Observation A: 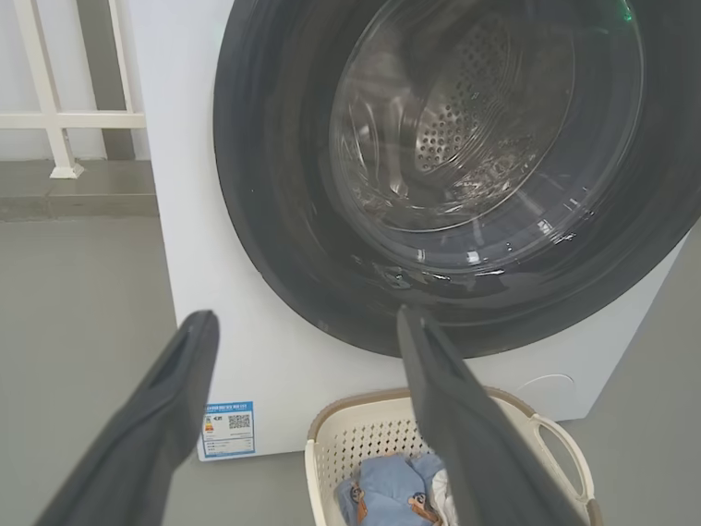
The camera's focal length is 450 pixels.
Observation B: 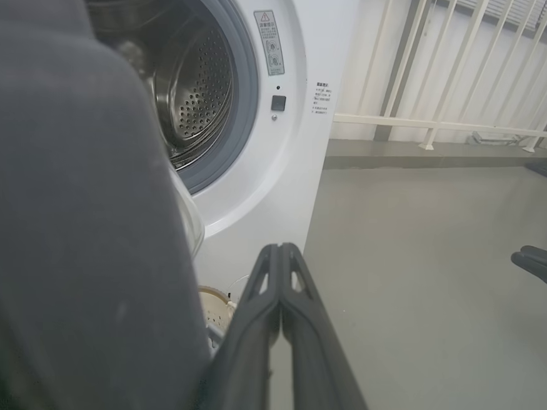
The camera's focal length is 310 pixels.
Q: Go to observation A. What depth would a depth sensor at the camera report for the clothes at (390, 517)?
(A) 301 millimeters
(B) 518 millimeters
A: (B)
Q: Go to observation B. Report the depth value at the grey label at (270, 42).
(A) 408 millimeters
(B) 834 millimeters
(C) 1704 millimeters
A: (A)
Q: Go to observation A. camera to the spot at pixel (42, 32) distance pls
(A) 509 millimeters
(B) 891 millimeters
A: (B)
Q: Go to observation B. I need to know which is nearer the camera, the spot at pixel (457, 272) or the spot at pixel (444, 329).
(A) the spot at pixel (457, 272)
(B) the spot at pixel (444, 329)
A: (B)
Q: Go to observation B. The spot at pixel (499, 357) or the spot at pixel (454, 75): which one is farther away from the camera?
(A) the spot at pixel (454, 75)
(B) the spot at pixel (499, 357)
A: (A)
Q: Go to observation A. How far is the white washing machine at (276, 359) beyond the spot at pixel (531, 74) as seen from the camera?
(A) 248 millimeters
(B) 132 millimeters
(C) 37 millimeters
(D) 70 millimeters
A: (D)
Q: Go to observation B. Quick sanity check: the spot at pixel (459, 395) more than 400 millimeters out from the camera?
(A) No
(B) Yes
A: (B)
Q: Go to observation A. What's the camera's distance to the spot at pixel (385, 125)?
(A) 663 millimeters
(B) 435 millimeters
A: (B)
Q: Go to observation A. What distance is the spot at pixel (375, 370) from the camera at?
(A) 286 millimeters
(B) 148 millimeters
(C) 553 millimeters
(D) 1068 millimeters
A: (C)
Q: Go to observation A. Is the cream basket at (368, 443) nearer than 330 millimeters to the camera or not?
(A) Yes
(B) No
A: (B)
